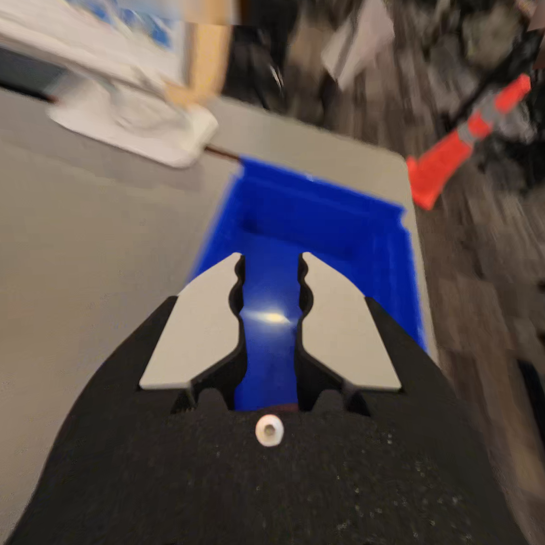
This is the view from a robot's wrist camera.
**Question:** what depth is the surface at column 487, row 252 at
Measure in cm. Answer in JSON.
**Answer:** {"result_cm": 152.9}

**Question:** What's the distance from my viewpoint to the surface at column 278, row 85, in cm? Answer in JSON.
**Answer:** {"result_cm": 190.0}

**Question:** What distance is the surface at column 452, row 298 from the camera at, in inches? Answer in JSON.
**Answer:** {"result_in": 51.4}

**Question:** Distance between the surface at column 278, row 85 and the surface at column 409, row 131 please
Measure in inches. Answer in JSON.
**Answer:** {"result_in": 48.1}

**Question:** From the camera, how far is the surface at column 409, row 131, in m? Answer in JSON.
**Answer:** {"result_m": 2.054}

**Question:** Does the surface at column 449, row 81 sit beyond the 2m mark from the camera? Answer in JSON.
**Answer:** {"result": true}

